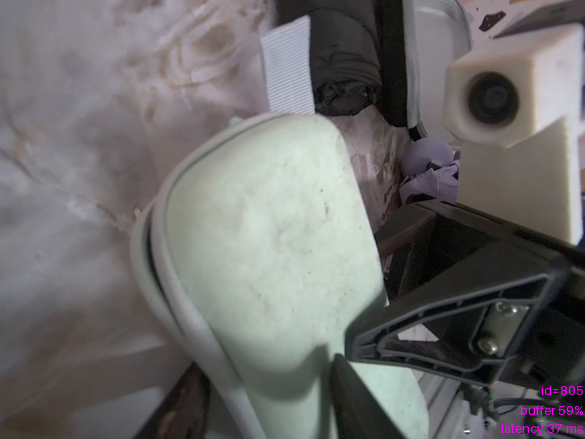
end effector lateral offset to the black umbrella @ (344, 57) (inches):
right 1.5
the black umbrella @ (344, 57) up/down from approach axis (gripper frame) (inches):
up 4.1
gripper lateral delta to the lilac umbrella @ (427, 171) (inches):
right 5.1
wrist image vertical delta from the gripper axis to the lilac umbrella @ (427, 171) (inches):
up 1.4
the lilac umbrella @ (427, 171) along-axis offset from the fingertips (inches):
5.3
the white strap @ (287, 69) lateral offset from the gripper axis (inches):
right 0.4
